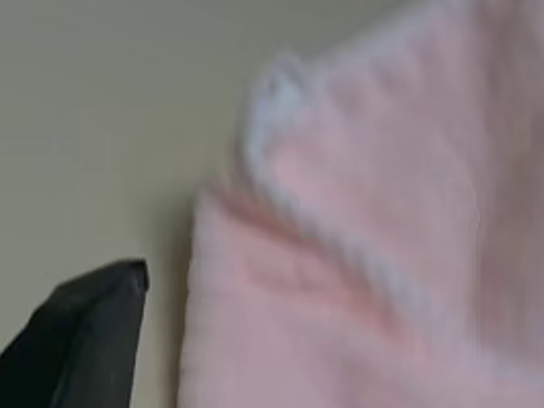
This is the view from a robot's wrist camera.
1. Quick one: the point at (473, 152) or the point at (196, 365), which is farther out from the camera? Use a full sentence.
Out of the point at (196, 365) and the point at (473, 152), the one further from the camera is the point at (473, 152).
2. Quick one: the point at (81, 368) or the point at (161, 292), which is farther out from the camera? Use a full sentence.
Out of the point at (161, 292) and the point at (81, 368), the one further from the camera is the point at (161, 292).
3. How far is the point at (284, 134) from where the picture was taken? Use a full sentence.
The distance between the lens and the point at (284, 134) is 304 mm.
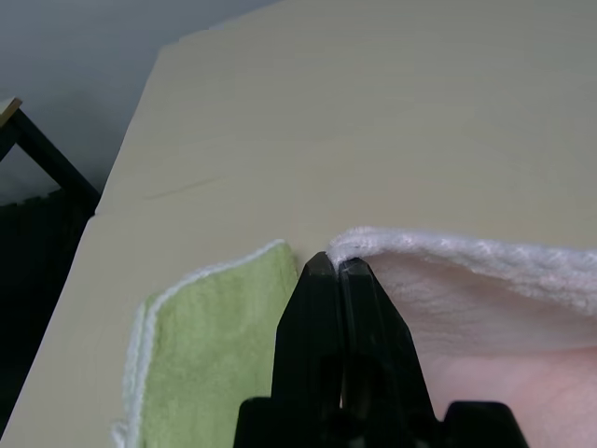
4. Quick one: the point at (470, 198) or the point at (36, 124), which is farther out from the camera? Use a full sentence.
Out of the point at (36, 124) and the point at (470, 198), the one further from the camera is the point at (36, 124).
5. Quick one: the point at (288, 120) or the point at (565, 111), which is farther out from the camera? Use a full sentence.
Out of the point at (565, 111) and the point at (288, 120), the one further from the camera is the point at (288, 120).
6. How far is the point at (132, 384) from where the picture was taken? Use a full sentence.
The distance between the lens and the point at (132, 384) is 245 mm.
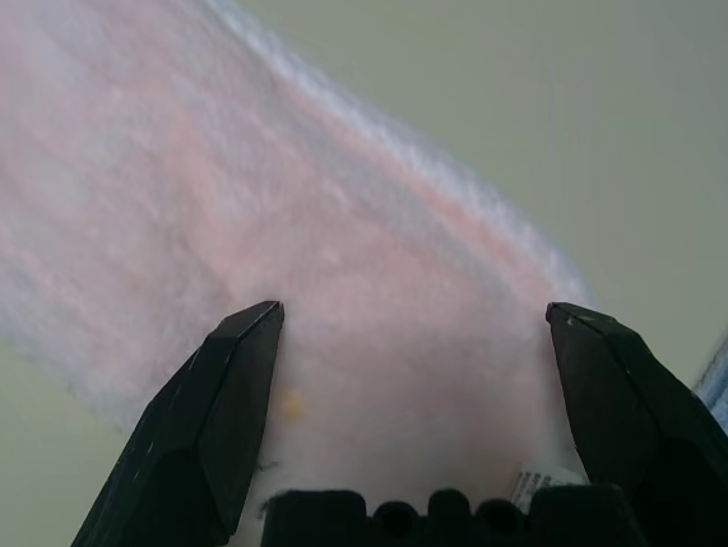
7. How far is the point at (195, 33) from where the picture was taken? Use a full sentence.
The distance between the lens and the point at (195, 33) is 161 mm.
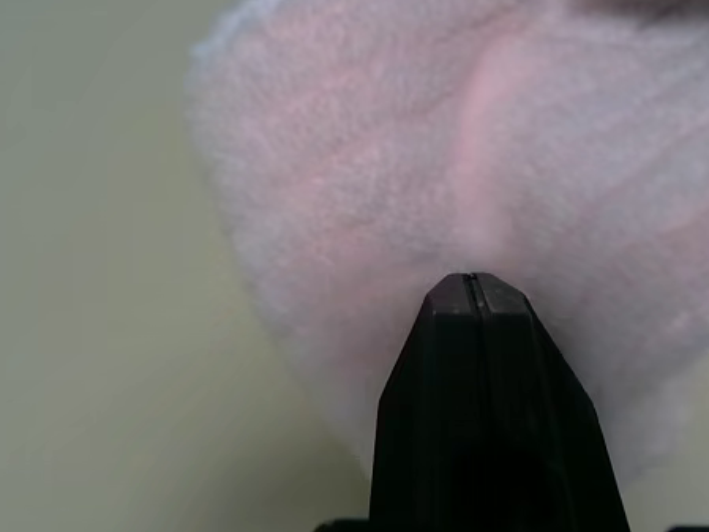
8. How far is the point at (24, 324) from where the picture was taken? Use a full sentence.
The distance between the lens and the point at (24, 324) is 180 mm.
